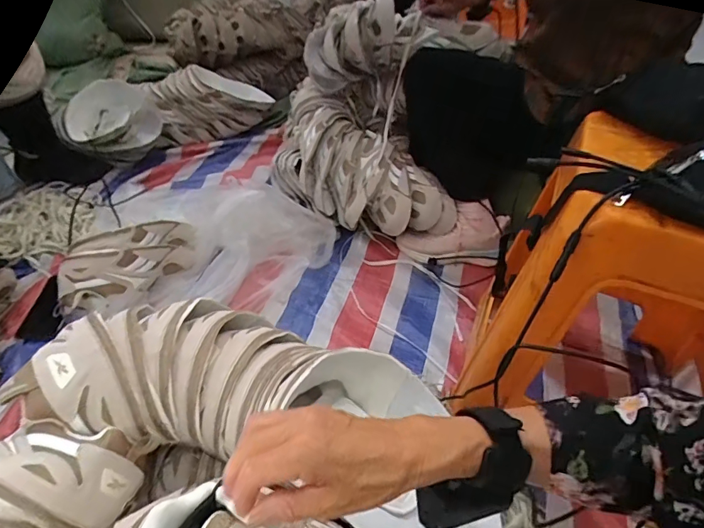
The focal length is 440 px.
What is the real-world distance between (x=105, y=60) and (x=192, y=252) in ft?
3.645

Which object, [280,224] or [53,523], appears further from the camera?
[280,224]

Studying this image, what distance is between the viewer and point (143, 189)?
3.609 feet

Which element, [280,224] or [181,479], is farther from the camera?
[280,224]

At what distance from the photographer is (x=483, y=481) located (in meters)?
0.300

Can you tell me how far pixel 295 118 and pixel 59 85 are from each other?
97.3cm

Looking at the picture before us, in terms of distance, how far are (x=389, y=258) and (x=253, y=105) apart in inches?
23.83

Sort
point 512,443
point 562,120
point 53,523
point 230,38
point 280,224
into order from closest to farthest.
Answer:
point 512,443, point 53,523, point 562,120, point 280,224, point 230,38

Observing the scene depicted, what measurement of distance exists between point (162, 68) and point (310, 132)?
0.680 metres

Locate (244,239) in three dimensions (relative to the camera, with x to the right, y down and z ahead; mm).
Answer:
(-219, -50, 909)

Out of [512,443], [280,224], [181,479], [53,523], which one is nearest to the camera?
[512,443]

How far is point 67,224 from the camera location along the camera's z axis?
1.001 meters

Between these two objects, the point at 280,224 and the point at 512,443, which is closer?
the point at 512,443

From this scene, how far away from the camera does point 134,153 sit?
1175 mm

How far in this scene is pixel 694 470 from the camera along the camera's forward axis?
0.883ft

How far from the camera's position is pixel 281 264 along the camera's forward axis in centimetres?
94.9

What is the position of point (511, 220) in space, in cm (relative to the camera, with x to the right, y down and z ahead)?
(35.6, -9.8, 99.2)

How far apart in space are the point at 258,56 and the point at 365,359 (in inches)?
45.96

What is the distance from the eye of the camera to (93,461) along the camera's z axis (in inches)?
16.97

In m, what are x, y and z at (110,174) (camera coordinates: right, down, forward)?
(-0.629, -0.234, 1.159)

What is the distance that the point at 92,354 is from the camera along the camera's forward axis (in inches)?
18.66

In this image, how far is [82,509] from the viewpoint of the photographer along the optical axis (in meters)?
0.421

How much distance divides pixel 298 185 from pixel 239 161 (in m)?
0.354
